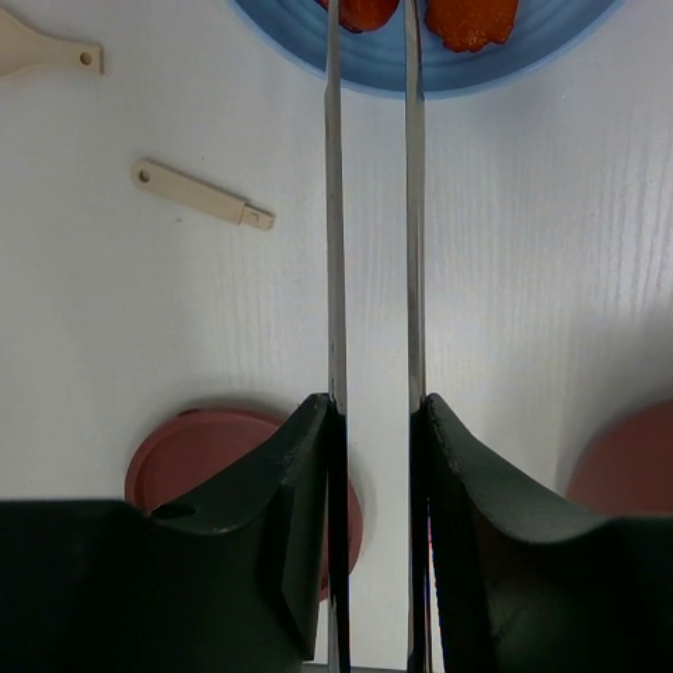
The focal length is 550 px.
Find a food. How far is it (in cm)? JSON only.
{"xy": [468, 24], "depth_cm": 21.5}
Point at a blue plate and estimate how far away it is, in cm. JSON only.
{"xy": [550, 27], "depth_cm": 21.5}
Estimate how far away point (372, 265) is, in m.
0.274
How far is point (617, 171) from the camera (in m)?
0.246
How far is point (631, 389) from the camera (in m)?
0.281
